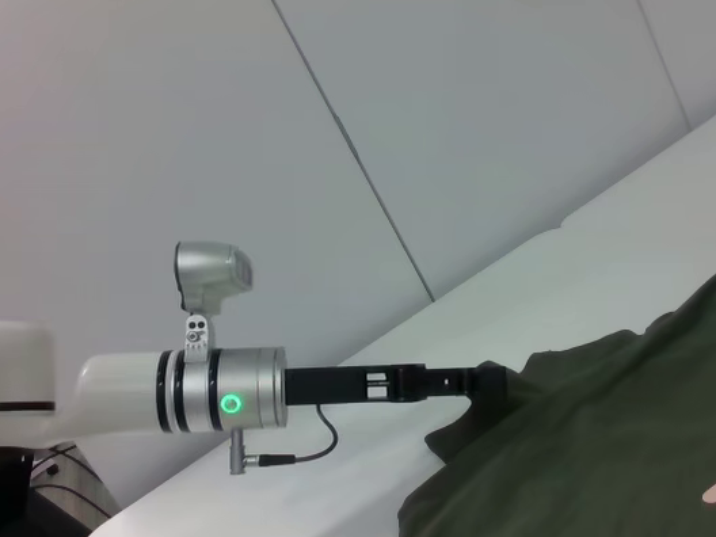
In the depth comparison of the spot at pixel (502, 445) and the spot at pixel (345, 53), the closer one is the spot at pixel (502, 445).
The distance of the spot at pixel (206, 387) from the spot at pixel (166, 35) is about 44 centimeters.
Taking the spot at pixel (206, 387) as the reference, the spot at pixel (37, 228) is farther away by 30 centimeters.
The distance between the lens and the spot at pixel (247, 309) is 88 centimeters.
